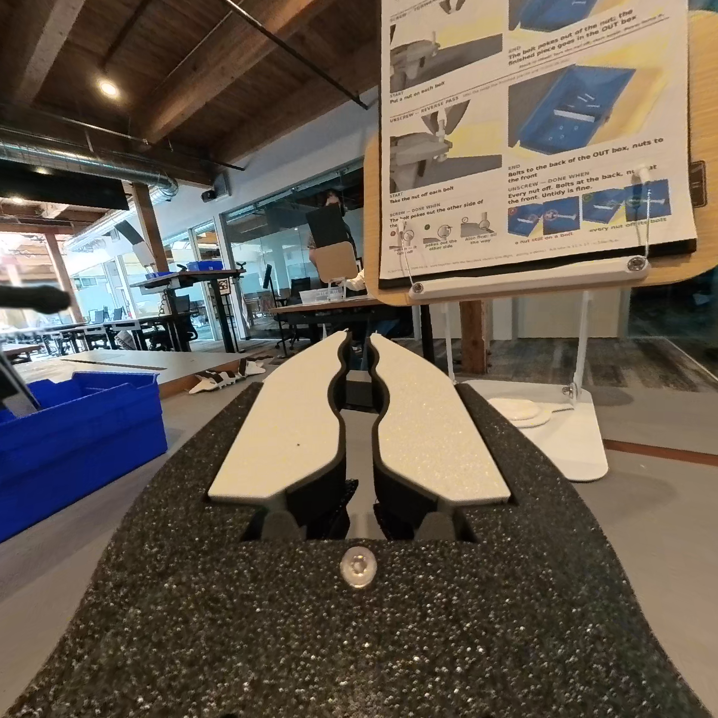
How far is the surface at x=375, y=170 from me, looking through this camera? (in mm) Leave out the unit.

385

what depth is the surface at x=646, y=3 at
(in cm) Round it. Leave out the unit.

27

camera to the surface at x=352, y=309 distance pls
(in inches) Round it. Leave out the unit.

80

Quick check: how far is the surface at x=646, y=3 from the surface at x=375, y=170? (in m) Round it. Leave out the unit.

0.27

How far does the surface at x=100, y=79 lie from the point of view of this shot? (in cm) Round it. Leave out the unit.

325

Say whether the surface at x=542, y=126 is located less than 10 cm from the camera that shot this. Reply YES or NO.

NO.

